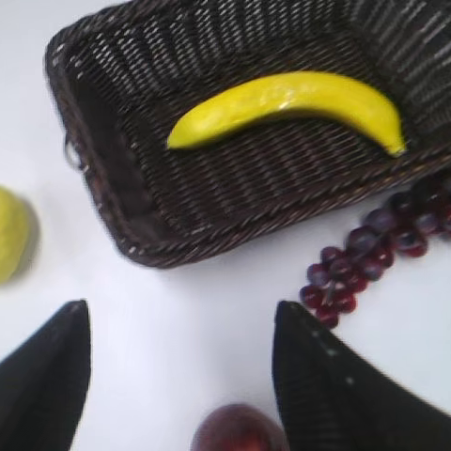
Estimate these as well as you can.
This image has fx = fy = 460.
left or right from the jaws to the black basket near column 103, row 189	Left.
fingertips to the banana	30cm.
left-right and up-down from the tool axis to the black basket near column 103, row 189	5cm to the left, then 3cm down.
